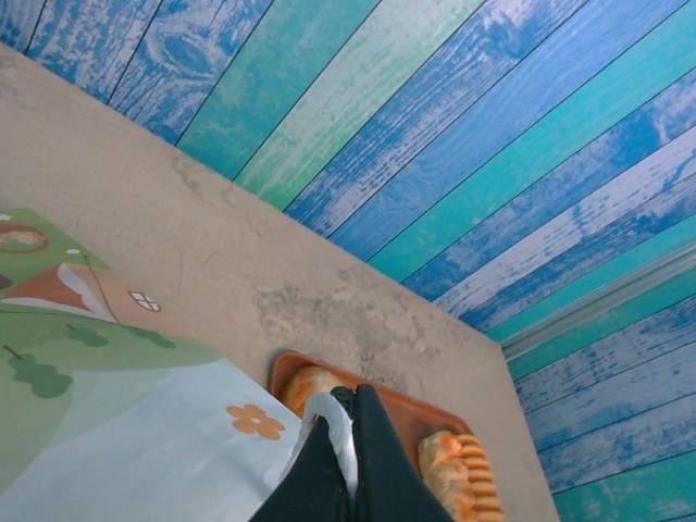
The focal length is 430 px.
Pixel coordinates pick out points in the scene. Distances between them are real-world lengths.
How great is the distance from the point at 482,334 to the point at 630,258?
331 millimetres

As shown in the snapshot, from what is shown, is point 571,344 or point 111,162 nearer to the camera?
point 111,162

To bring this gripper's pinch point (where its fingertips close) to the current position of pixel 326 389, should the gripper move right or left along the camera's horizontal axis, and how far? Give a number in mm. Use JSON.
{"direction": "left", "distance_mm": 25}

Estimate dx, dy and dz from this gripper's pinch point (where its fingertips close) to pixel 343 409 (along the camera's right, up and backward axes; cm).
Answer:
(-0.2, 0.6, 1.6)

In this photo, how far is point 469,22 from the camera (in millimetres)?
520

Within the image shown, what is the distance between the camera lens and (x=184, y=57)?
522 millimetres

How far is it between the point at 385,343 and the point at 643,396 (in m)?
0.510

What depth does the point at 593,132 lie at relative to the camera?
637 mm

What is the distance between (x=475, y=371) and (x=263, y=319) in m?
0.485

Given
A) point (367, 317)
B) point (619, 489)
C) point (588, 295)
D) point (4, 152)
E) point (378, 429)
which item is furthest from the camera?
point (588, 295)

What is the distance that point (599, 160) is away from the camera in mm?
674

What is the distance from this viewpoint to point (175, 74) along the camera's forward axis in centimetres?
53.6

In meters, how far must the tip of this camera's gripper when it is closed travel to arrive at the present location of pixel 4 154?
0.471

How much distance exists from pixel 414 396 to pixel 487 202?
1.122 feet

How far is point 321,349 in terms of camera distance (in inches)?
21.92

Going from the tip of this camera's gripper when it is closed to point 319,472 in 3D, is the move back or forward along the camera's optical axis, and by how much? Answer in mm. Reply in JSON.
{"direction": "back", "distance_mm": 35}

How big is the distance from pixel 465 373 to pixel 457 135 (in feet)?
1.423

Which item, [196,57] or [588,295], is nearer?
[196,57]

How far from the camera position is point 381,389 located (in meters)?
0.572

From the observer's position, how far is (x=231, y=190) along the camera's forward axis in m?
0.610

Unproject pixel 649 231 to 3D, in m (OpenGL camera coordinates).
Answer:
(0.562, 0.057, -0.788)

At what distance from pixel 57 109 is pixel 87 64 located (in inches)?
3.27

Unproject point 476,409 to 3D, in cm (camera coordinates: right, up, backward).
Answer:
(22.3, -26.0, -74.4)

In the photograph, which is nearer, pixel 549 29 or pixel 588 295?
pixel 549 29

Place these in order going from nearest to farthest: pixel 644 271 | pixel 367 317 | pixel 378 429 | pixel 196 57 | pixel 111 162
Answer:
pixel 378 429
pixel 111 162
pixel 196 57
pixel 367 317
pixel 644 271

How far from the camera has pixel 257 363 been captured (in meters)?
0.472

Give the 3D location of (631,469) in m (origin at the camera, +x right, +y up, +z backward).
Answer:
(0.492, -0.363, -0.734)
